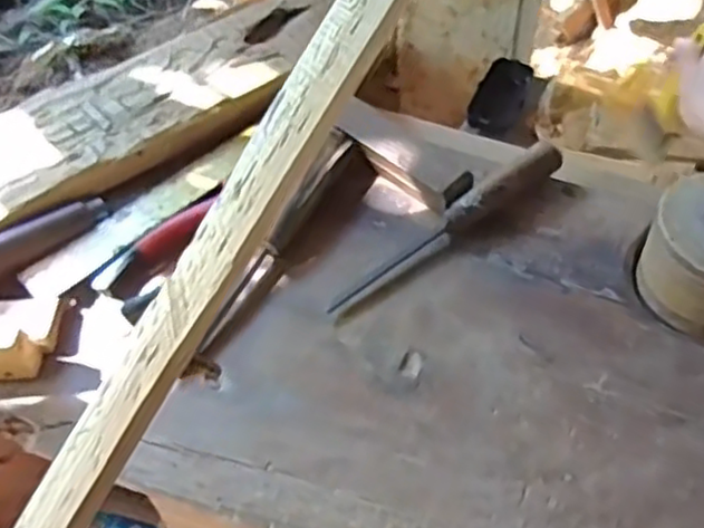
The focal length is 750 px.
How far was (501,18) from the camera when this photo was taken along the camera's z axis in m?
0.816

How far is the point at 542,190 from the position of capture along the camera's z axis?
2.046 ft

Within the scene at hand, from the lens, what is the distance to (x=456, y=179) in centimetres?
60.6

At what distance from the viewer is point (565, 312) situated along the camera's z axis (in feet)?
1.808

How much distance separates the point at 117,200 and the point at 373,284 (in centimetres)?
22.2

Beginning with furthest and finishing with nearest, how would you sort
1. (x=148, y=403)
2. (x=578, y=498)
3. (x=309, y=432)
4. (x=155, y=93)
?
1. (x=155, y=93)
2. (x=309, y=432)
3. (x=578, y=498)
4. (x=148, y=403)

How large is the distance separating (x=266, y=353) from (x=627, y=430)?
0.857ft

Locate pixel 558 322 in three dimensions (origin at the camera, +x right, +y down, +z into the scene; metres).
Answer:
(0.155, 0.043, 0.547)

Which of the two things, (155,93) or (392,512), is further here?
(155,93)

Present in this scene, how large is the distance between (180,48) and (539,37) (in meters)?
1.889

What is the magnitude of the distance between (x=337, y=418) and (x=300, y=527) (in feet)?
0.239

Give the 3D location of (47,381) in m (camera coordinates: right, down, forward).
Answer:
(-0.212, 0.081, 0.577)

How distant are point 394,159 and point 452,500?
0.279 metres

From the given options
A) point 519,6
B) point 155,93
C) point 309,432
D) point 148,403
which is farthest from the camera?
point 519,6

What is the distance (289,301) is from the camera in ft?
1.911

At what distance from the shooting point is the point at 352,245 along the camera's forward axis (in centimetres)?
60.9

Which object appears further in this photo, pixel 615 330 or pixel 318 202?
pixel 318 202

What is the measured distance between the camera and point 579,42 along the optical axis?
91.43 inches

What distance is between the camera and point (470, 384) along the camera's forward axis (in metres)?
0.527

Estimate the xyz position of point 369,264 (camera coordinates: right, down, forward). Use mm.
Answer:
(16, -1, 595)

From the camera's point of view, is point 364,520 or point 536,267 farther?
point 536,267

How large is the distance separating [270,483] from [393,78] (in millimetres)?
642

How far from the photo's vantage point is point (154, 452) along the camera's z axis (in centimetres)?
53.2
